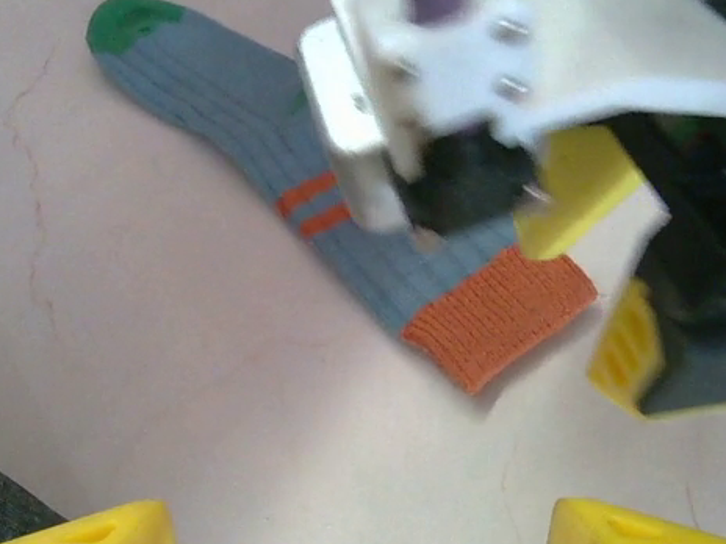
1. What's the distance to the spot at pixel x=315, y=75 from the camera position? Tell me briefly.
From where the picture was taken, the spot at pixel x=315, y=75 is about 109mm away.
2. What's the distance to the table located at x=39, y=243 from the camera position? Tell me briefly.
From where the picture was taken, the table located at x=39, y=243 is about 288mm away.
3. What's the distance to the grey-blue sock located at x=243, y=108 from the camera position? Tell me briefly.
From where the picture was taken, the grey-blue sock located at x=243, y=108 is about 328mm away.
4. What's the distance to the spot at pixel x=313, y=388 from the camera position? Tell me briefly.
From where the picture was taken, the spot at pixel x=313, y=388 is about 240mm away.
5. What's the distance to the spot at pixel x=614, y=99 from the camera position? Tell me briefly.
From where the picture was taken, the spot at pixel x=614, y=99 is about 98mm away.
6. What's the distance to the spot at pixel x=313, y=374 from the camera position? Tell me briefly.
From where the picture was taken, the spot at pixel x=313, y=374 is about 244mm away.
